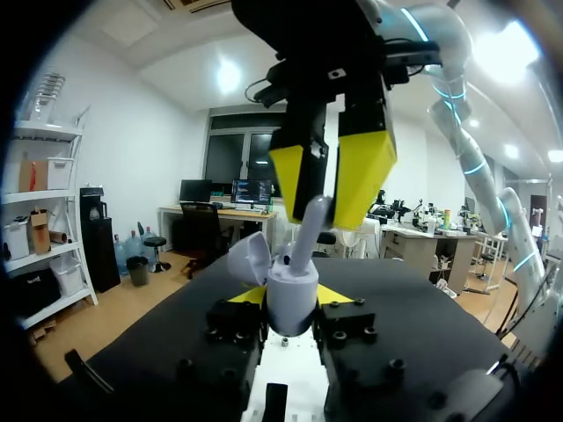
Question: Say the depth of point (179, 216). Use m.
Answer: 2.65

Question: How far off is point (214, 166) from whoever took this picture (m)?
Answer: 3.13

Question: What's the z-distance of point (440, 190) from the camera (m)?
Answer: 2.41

